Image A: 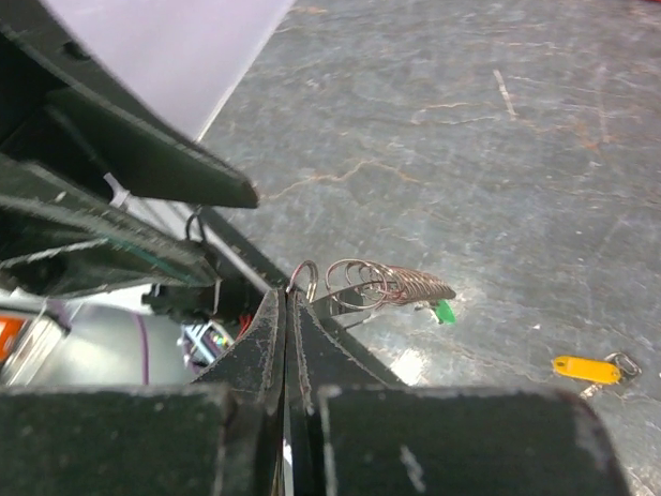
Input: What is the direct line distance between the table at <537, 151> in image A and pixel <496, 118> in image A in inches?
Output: ~2.3 inches.
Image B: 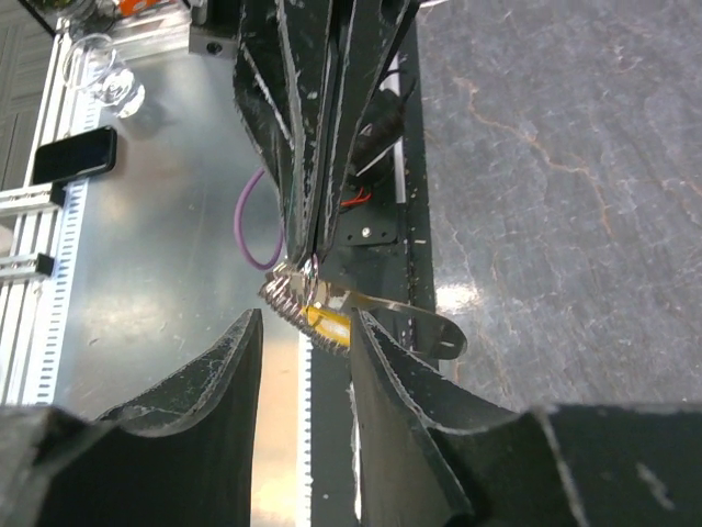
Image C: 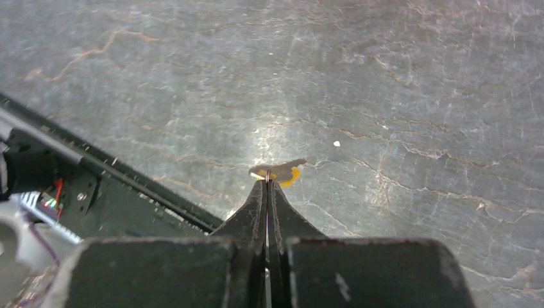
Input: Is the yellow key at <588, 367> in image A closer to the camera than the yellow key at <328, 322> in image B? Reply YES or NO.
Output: NO.
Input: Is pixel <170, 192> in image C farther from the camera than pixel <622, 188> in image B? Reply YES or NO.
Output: NO.
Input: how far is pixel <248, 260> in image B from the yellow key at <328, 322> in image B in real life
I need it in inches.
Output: ~16.7 inches.
